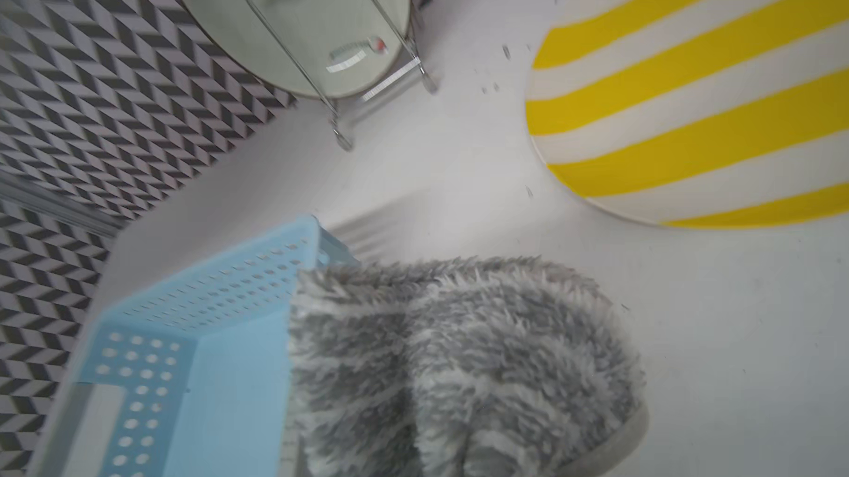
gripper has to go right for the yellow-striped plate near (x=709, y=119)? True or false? True.
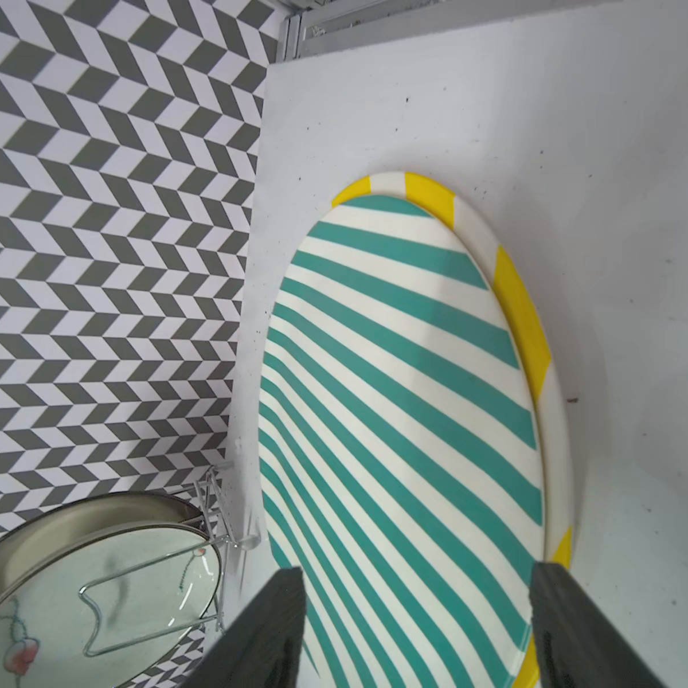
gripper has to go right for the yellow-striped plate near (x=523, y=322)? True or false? True.
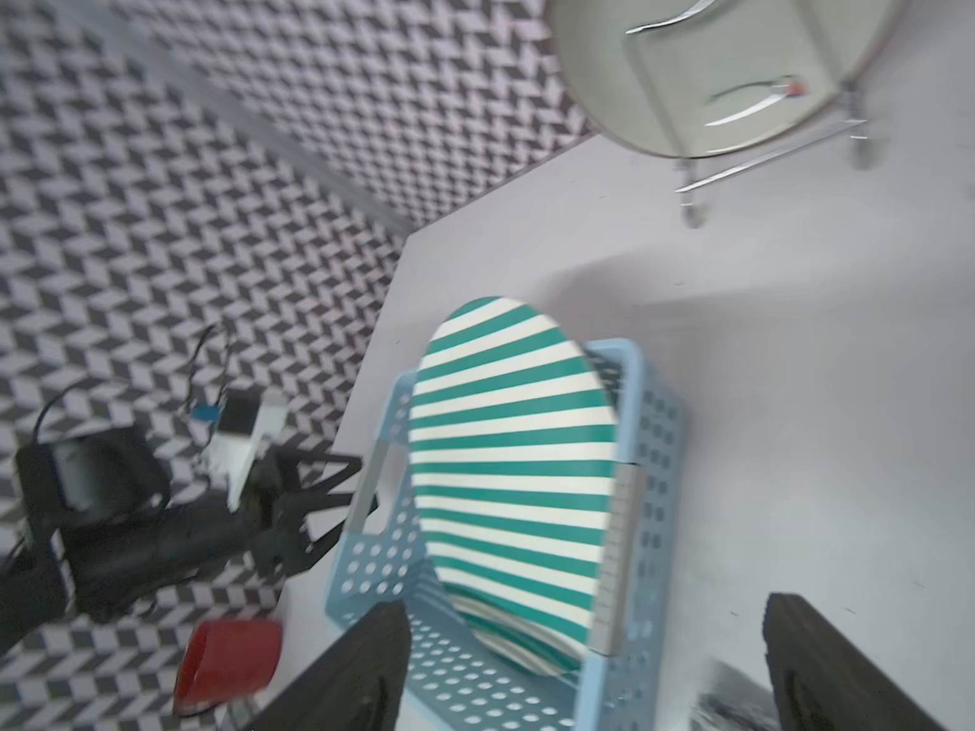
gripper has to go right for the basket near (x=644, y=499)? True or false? True.
